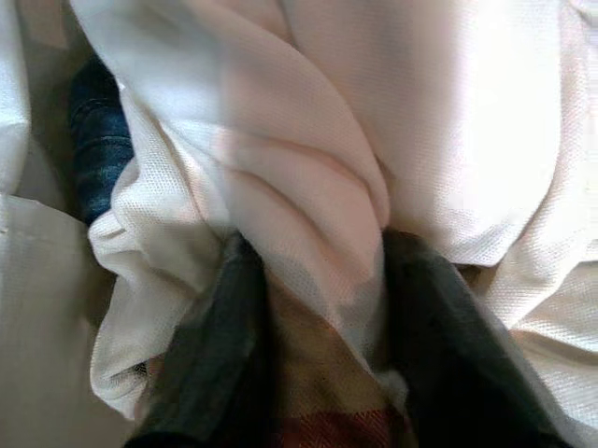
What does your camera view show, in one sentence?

A dark two-fingered gripper is holding a fold of pale cloth in a pile of fabrics.

Please report the distance between the lens and the pale pink-white knit garment at 308,167. Answer in a sentence.

From the viewpoint of this photo, the pale pink-white knit garment at 308,167 is 7.1 centimetres away.

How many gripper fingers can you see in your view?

Two

i need the depth for the spot at 323,301
Answer in a sentence.

Seen from the camera, the spot at 323,301 lies at a depth of 6.8 centimetres.

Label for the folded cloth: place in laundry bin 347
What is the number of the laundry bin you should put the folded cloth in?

347

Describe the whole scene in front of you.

Two dark gripper fingers are pinching a fold of pale, pinkish-white fabric in a heap of cloth. A piece of dark blue denim-like fabric shows at the upper left, and tan and red cloth is visible at the bottom between the fingers. More off-white cloth lies along the left edge.

